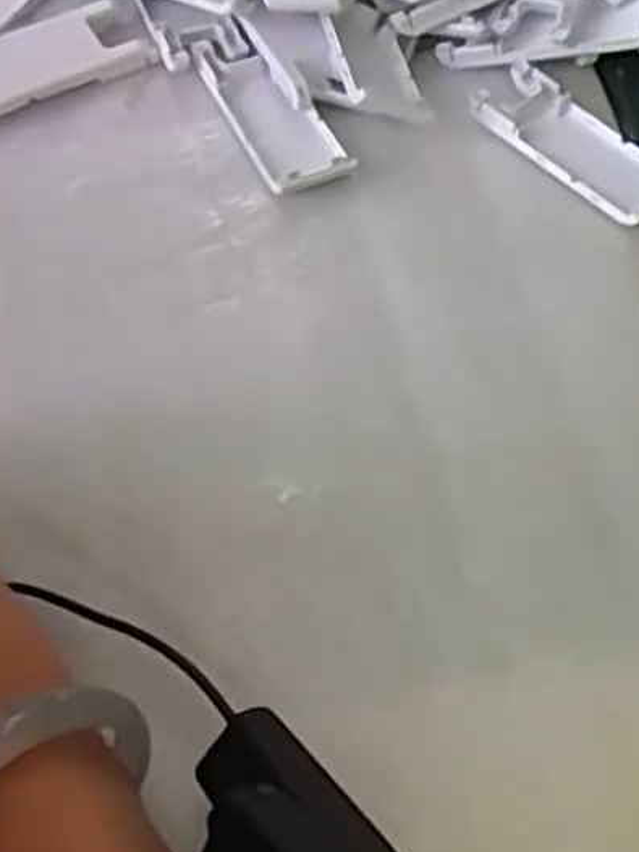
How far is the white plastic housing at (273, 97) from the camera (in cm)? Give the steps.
Opposite edges: (220, 24), (329, 183)
True size ~ 8.9 cm
Apparent size = sqrt((329 - 220)**2 + (183 - 24)**2) = 193 px
Focal length ~ 1060 px
Distance = focal length * true size / apparent size = 1060 * 8.9 / 193 = 48.9 cm
